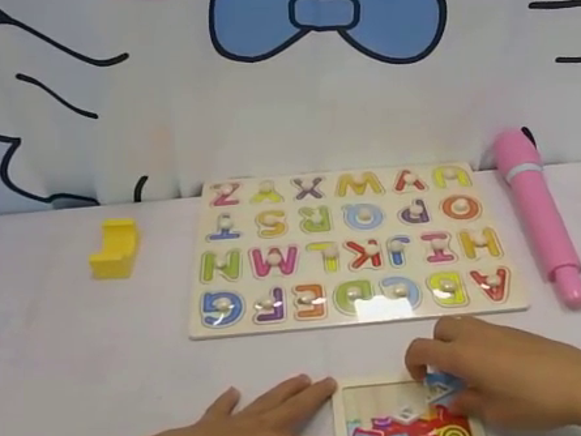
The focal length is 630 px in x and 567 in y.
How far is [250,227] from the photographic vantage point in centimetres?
64.6

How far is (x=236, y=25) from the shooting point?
581mm

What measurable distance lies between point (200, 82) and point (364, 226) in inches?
8.89

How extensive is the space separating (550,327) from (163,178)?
418mm

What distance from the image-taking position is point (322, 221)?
0.65m

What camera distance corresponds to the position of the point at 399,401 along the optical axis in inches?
19.46

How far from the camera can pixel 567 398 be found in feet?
1.26

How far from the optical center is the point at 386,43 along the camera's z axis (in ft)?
1.92

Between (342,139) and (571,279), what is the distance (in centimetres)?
28.0

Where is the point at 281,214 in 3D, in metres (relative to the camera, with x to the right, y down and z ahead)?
(-0.008, -0.004, 0.656)

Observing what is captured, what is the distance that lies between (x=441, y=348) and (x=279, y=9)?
0.36 metres

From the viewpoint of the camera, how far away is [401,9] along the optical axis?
1.823 feet

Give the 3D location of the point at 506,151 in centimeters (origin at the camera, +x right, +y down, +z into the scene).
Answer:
(23.7, -8.0, 67.8)

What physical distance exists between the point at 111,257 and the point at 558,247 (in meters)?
0.41

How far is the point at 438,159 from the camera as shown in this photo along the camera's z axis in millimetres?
697

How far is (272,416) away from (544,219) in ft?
1.08

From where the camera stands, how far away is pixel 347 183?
0.69 m

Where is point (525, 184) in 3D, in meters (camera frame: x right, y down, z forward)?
(0.237, -0.038, 0.621)
